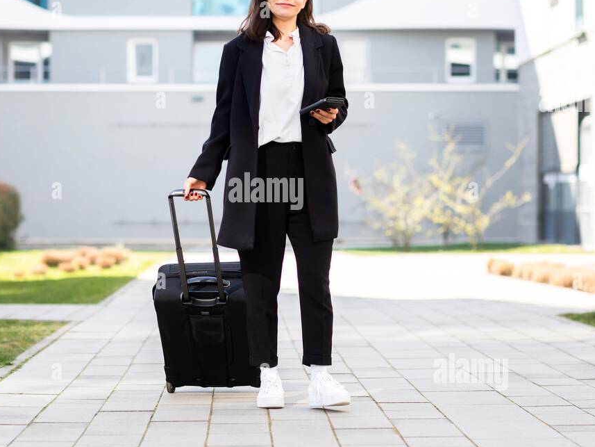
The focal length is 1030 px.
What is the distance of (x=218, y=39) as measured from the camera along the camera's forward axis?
29025 mm

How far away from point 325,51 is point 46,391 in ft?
7.23

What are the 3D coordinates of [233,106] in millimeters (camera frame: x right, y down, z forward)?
(-293, -535, 4708)

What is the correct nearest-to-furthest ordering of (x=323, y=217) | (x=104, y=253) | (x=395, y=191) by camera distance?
(x=323, y=217), (x=104, y=253), (x=395, y=191)

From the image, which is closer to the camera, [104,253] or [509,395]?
[509,395]

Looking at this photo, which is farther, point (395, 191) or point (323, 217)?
point (395, 191)

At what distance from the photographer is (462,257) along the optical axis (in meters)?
18.5

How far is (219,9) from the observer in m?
28.6

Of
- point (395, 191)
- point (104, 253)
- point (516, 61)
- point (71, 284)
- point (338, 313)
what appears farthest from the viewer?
point (516, 61)

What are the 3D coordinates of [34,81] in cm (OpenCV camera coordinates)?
(-742, -399, 2876)

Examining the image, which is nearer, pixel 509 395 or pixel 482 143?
pixel 509 395

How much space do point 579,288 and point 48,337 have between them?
6.29m

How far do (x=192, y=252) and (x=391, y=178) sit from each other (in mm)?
8191

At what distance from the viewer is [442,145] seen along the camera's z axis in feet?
89.1

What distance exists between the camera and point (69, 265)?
49.8 ft

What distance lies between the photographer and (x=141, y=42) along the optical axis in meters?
28.4

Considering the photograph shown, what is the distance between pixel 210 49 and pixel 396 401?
81.4 feet

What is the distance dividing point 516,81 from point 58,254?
16426 millimetres

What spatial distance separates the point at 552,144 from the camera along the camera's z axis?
23329mm

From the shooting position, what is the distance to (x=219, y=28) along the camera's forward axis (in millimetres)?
28277

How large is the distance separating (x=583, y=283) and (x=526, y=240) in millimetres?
13783

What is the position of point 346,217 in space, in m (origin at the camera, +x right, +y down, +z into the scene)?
(1.31, -0.17, 27.43)

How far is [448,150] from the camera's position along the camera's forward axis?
2478 centimetres
